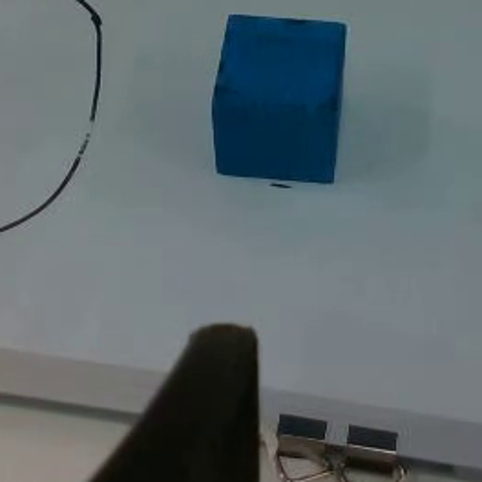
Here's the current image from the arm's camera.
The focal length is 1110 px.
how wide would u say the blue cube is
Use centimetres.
4.9 centimetres
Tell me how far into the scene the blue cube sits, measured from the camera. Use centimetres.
44.1 centimetres
